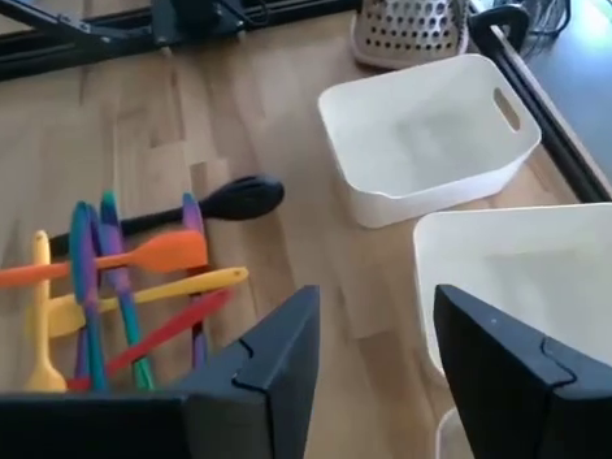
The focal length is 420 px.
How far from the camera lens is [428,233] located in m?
0.355

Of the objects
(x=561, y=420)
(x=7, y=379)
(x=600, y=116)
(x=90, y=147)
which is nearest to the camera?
(x=561, y=420)

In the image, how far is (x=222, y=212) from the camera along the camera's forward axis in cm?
46.4

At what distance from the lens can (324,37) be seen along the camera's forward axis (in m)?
0.599

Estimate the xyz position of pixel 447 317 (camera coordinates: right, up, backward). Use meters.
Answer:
(0.032, -0.020, -0.092)

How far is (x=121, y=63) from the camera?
23.97 inches

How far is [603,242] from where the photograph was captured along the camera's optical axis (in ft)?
1.171

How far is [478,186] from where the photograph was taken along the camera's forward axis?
0.412m

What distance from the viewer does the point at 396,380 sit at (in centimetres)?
36.7

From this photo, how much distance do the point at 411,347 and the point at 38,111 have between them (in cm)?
55.4

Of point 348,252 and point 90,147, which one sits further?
point 90,147

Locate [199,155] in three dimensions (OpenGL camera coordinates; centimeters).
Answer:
(-12.6, 8.9, -51.3)

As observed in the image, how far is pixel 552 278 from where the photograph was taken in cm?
38.8

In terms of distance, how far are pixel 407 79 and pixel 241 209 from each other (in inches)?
9.04

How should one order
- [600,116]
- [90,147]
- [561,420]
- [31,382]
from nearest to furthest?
[561,420] < [31,382] < [90,147] < [600,116]

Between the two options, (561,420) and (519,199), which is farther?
(519,199)

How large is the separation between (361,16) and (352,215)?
10.51 inches

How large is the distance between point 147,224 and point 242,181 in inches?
4.34

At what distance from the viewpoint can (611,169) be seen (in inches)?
57.29

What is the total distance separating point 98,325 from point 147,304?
4.6 cm

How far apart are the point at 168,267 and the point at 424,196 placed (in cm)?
25.3

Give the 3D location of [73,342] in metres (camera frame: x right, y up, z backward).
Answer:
(-0.218, -0.107, -0.415)

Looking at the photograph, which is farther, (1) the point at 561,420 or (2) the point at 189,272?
(2) the point at 189,272
